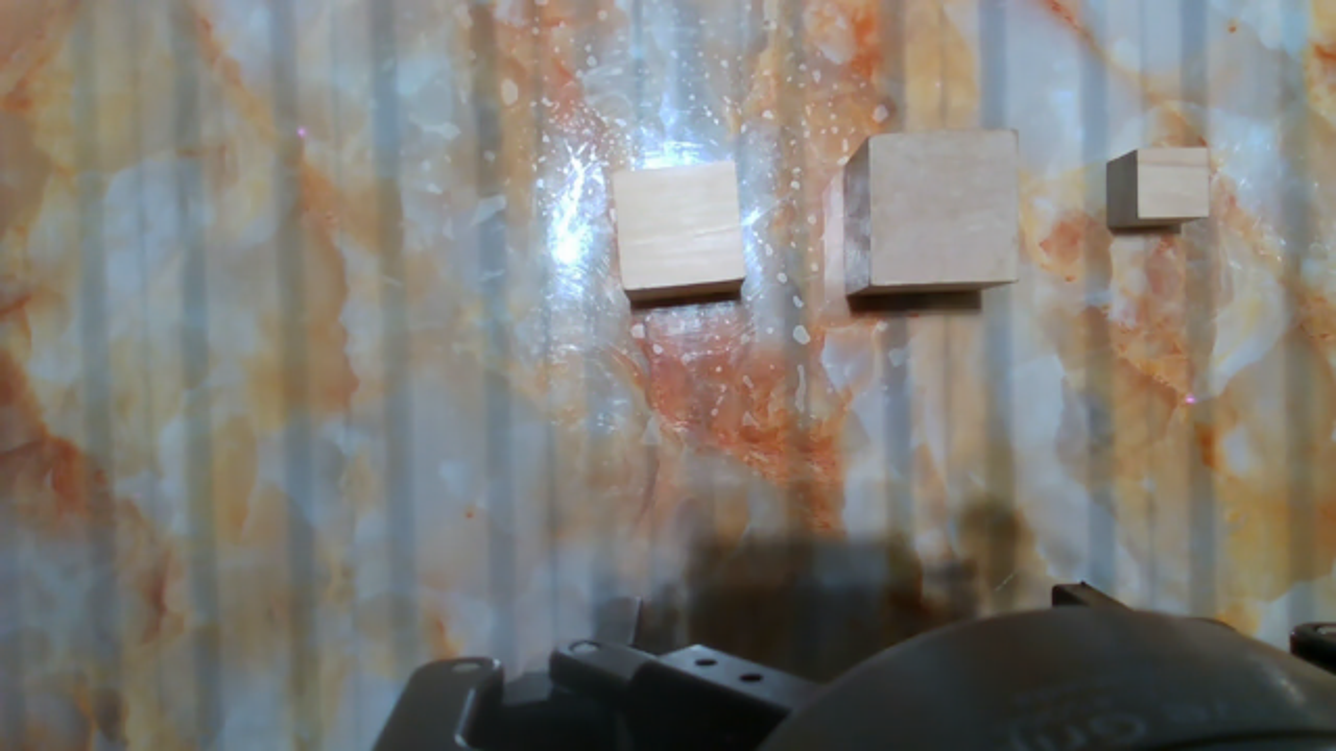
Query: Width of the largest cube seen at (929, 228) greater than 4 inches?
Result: no
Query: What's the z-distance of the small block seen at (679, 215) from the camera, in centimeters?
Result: 37.7 centimeters
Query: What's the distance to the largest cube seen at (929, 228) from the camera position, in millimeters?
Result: 365 millimeters
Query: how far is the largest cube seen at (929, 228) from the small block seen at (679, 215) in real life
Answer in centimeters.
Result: 9.8 centimeters
